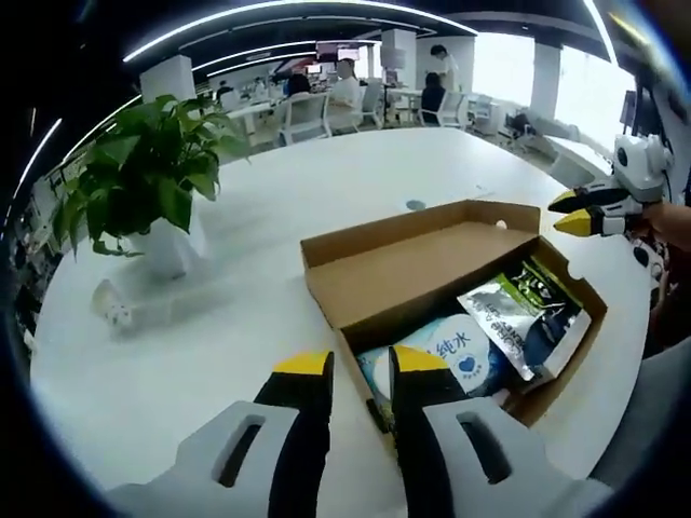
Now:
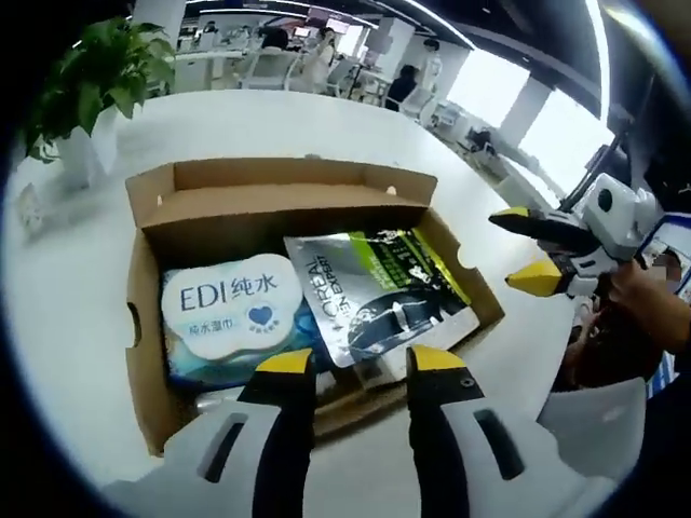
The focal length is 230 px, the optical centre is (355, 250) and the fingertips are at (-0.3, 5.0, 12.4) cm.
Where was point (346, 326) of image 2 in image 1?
[521, 352]
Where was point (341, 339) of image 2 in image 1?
[522, 361]
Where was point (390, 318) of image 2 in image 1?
[543, 336]
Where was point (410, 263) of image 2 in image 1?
[540, 288]
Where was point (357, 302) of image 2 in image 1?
[523, 332]
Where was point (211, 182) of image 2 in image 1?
[345, 253]
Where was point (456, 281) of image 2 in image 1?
[571, 291]
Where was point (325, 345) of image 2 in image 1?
[515, 369]
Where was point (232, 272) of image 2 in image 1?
[433, 339]
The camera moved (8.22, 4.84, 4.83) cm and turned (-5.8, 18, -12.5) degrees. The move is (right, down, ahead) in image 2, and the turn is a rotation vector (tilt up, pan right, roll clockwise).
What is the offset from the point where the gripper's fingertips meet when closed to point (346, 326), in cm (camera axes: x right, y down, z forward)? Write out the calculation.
Same point in image 1: (521, 352)
Lens distortion: too large to triangulate
Depth ≈ 15.2 cm
Right of the camera ≈ -0.6 cm
Down from the camera ≈ 5.2 cm
From the fingertips = (right, down, depth) − fingertips = (-0.6, 5.2, 15.2) − (-0.3, 5.0, 12.4) = (-0.3, 0.2, 2.8) cm
Between the fingers? no
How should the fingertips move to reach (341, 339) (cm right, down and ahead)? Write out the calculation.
Same point in image 1: (522, 361)
Lens distortion: too large to triangulate
Depth ≈ 14.4 cm
Right of the camera ≈ -0.9 cm
Down from the camera ≈ 5.9 cm
From the fingertips = (right, down, depth) − fingertips = (-0.9, 5.9, 14.4) − (-0.3, 5.0, 12.4) = (-0.6, 0.9, 2.0) cm
Between the fingers? no
